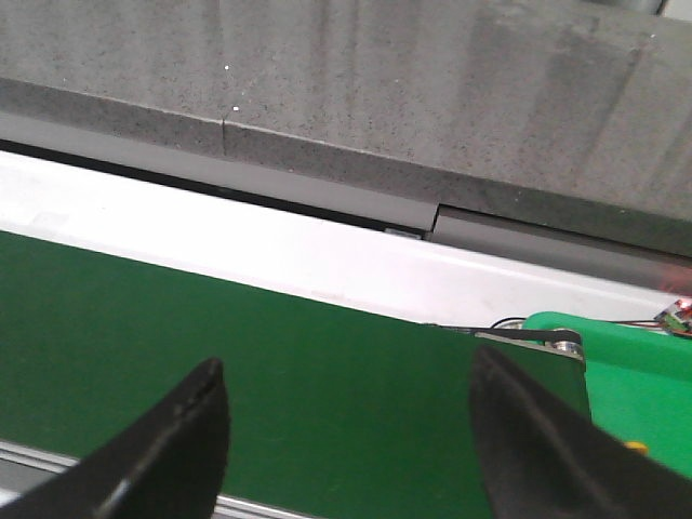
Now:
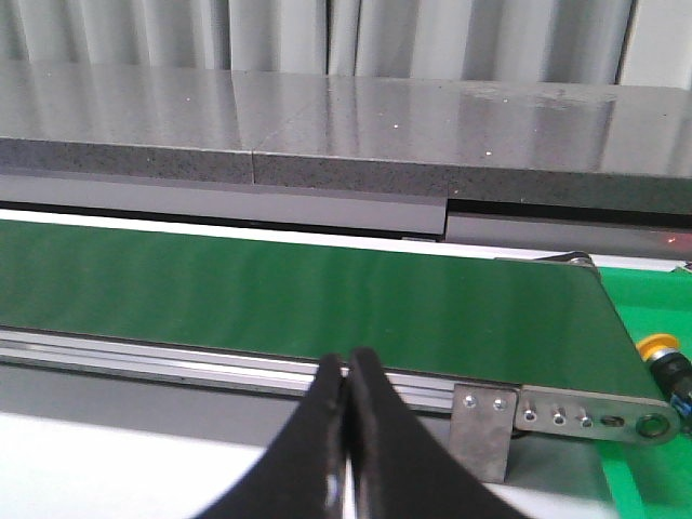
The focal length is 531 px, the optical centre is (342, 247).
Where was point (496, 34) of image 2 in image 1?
out of view
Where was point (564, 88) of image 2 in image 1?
[600, 15]
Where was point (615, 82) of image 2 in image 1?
[658, 10]
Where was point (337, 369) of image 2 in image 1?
on the gripper
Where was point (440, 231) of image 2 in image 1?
[428, 228]
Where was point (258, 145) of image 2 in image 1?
[232, 109]
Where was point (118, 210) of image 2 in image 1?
[68, 155]
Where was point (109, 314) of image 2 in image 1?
[38, 405]
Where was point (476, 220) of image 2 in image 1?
[468, 223]
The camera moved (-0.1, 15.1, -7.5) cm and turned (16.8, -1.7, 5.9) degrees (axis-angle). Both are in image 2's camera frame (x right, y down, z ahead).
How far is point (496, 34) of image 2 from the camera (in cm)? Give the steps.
Match in image 1: out of view, so can't triangulate
Estimated depth ≈ 113.3 cm
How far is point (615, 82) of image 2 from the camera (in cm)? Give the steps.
Match in image 1: (658, 10)
Lens distortion: small
Corrected for the turn = (658, 10) rotated by (-16.8, 1.7, -5.9) degrees = (634, 148)
Parallax in y = 148 − 82 = 66 px
Pixels from centre = 148 − 247 = -99 px
Depth = (focal length × move down − pixels from centre × move ahead) ÷ parallax = (531 × 15.1 − (-99) × (-7.5)) ÷ 66 = (8018.1 − 742.5) ÷ 66 = 7275.6 ÷ 66 = 110.2 cm
